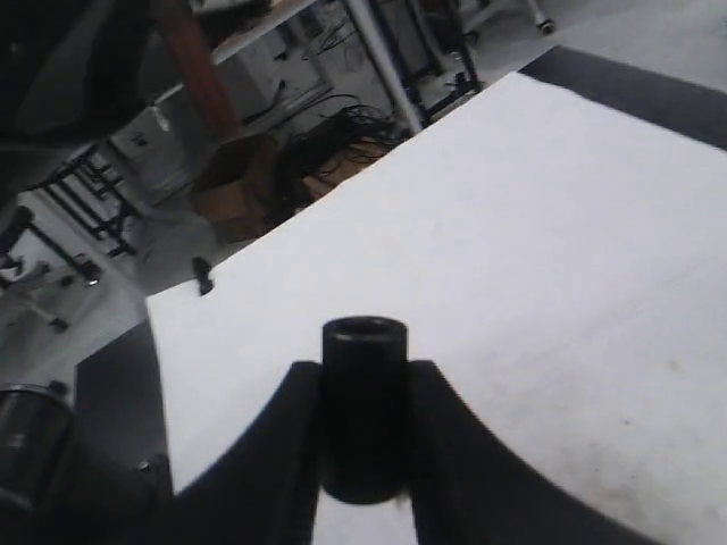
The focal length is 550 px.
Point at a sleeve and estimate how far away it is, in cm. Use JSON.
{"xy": [364, 402], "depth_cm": 10.5}
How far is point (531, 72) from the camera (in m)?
0.752
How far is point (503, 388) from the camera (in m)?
0.433
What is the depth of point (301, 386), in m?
0.101
